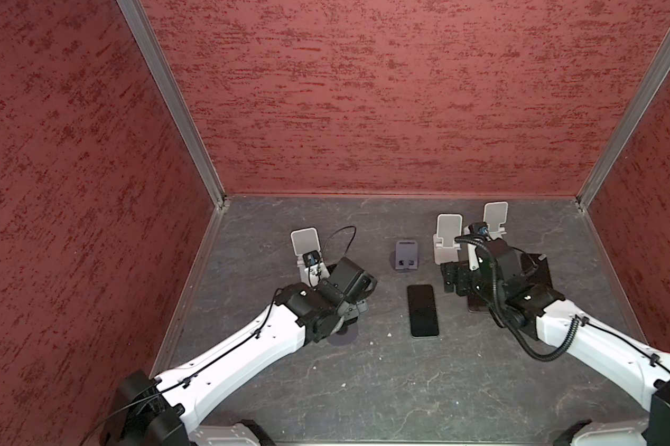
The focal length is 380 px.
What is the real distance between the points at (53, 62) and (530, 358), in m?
0.912
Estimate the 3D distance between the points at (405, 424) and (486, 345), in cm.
26.8
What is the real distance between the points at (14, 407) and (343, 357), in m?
0.566
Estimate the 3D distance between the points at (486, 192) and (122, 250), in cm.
101.5
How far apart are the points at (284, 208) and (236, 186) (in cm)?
18.0
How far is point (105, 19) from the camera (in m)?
0.769
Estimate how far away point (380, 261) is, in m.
1.075
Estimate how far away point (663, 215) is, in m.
0.928
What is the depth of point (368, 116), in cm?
103.2
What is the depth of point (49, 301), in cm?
64.1
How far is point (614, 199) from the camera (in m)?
1.125
